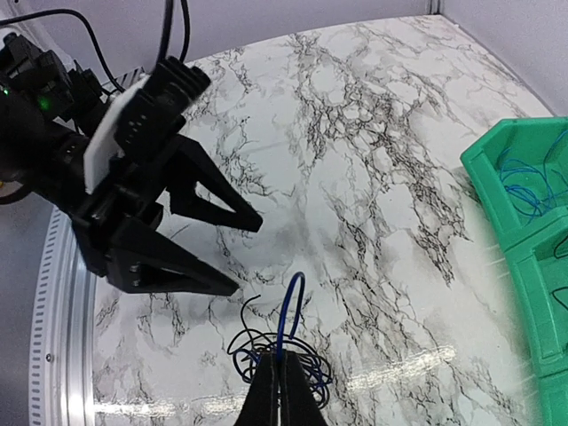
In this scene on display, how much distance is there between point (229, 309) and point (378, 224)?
0.17 metres

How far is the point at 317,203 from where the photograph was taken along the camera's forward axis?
0.33 metres

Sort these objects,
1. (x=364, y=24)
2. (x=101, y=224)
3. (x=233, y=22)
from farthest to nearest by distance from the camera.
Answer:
(x=233, y=22), (x=364, y=24), (x=101, y=224)

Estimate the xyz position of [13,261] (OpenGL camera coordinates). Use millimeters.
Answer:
(-442, -85, -378)

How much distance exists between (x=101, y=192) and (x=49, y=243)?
1.106 ft

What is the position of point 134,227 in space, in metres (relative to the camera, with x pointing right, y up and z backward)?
(-0.078, -0.009, -0.156)

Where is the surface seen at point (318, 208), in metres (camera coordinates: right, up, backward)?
(0.044, 0.003, -0.326)

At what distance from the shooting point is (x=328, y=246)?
300mm

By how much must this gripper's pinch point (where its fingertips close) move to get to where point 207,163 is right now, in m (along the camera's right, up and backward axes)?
(-0.048, 0.083, -0.108)

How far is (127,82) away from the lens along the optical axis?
600 millimetres

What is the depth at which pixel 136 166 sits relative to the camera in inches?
6.88

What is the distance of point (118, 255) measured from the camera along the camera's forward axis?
15.2 cm

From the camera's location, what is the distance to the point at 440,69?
1.391ft

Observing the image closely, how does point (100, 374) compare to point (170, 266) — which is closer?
point (170, 266)

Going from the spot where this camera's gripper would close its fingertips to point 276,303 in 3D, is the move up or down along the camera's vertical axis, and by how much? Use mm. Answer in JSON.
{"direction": "down", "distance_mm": 35}

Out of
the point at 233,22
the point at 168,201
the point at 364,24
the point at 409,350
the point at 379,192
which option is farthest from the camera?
the point at 233,22

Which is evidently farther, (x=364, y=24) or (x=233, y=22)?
(x=233, y=22)

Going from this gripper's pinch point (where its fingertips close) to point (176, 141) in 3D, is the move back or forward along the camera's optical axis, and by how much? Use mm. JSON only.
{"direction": "forward", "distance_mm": 99}

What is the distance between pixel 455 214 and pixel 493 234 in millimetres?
48

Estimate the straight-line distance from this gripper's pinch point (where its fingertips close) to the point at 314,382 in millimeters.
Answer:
171

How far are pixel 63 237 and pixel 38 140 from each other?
294 mm

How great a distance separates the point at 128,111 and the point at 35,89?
0.14 metres

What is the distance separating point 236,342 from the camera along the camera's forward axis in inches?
10.40

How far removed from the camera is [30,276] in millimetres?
353

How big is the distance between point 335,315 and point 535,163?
12.36 inches

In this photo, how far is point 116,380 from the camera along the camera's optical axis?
25.7 centimetres

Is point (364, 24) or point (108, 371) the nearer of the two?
point (108, 371)
